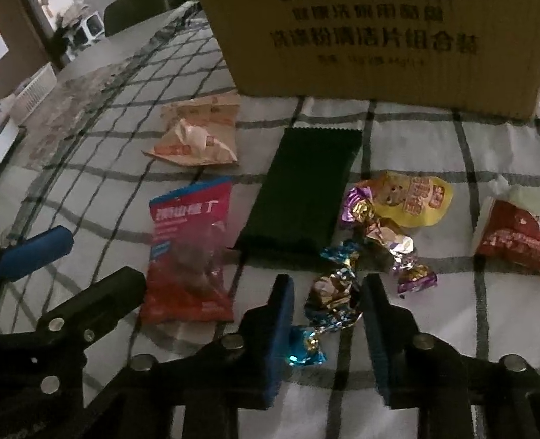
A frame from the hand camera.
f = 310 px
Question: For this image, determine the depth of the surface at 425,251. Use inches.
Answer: Depth: 5.1in.

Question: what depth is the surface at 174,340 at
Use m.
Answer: It's 0.150m away.

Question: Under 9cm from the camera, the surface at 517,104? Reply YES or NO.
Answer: NO

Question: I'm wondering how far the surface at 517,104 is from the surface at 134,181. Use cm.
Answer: Straight line: 28.6cm.

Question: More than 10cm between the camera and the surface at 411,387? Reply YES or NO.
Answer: NO

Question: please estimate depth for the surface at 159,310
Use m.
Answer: It's about 0.152m away.

